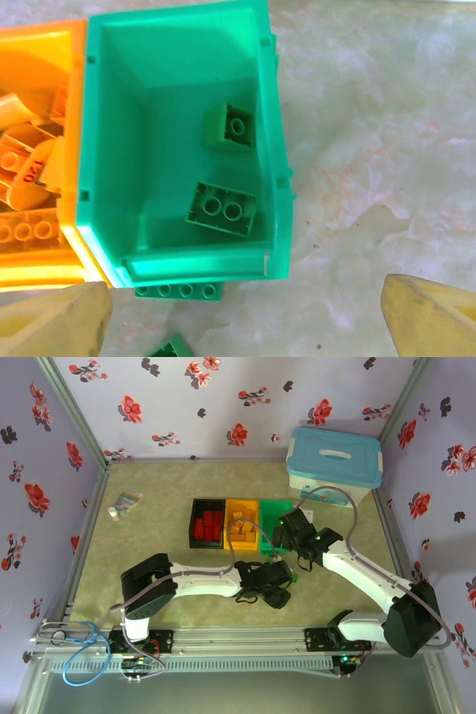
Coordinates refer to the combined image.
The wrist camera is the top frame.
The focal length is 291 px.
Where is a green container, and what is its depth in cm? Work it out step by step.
Pixel: (201, 263)
Edges: (80, 150), (286, 150)
Size in pixels = 286 - 80 = 206 px
Real size ≈ 12.1 cm
Depth = focal length * real size / size in pixels = 291 * 12.1 / 206 = 17.1 cm
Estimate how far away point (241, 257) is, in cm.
18.5
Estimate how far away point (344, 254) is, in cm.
22.3
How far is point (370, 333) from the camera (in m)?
0.21
